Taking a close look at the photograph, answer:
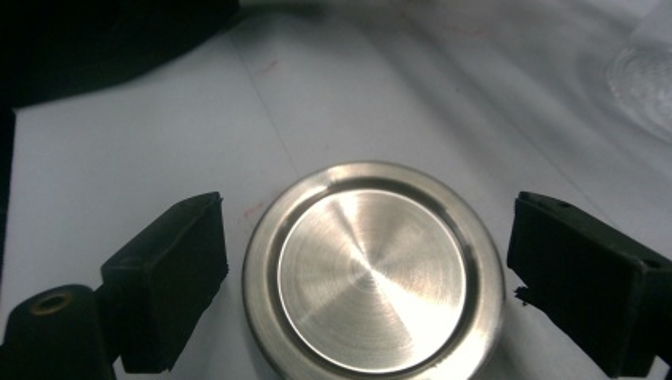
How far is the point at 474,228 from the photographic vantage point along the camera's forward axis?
0.099 m

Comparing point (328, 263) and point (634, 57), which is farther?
point (634, 57)

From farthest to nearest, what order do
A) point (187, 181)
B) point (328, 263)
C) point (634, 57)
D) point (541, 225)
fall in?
point (634, 57), point (187, 181), point (328, 263), point (541, 225)

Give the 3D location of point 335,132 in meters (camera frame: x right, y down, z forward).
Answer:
(0.000, -0.024, 0.145)

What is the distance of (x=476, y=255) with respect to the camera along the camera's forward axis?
94 mm

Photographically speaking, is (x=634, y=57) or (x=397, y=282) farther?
(x=634, y=57)

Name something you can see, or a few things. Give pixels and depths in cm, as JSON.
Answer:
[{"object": "metal lid", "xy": [373, 274], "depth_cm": 9.5}]

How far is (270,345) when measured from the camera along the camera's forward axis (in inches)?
3.43

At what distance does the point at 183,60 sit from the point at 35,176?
81 mm

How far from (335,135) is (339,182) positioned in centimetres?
4.1

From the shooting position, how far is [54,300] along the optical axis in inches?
2.11

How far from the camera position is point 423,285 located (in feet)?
0.304

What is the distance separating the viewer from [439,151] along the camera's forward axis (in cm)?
13.8

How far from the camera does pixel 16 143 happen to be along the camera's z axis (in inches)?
5.71

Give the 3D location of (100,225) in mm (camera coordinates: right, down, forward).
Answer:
(-86, 13, 125)

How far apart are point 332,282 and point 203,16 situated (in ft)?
0.538

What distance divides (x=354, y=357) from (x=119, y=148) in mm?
126

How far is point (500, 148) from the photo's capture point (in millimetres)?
139
